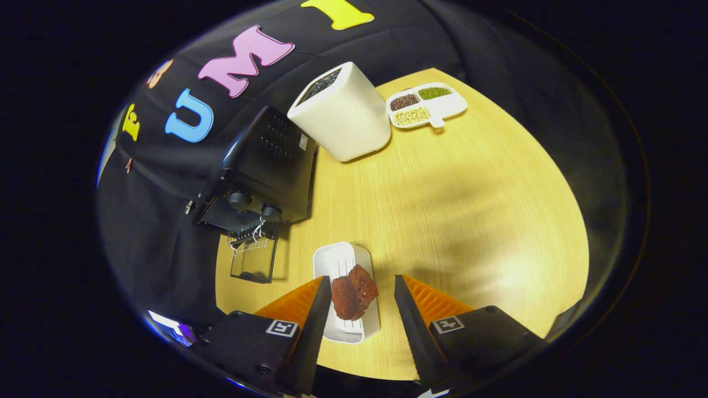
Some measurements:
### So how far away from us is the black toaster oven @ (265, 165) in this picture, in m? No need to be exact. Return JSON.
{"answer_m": 0.28}

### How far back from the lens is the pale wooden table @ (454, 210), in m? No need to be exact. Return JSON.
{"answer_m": 0.20}

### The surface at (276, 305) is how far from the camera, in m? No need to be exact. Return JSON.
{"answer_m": 0.09}

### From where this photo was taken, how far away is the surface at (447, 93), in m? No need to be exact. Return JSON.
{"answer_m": 0.25}

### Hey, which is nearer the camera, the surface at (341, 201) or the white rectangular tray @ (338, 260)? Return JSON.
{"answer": "white rectangular tray @ (338, 260)"}

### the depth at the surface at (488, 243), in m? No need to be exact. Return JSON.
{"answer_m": 0.16}

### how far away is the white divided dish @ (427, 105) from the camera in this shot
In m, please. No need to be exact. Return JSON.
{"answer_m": 0.26}

